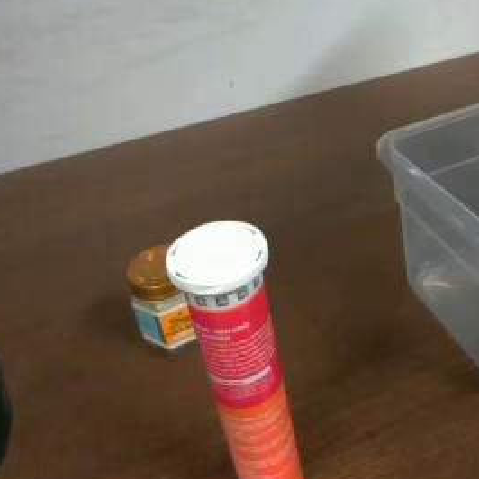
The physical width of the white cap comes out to 0.033m.
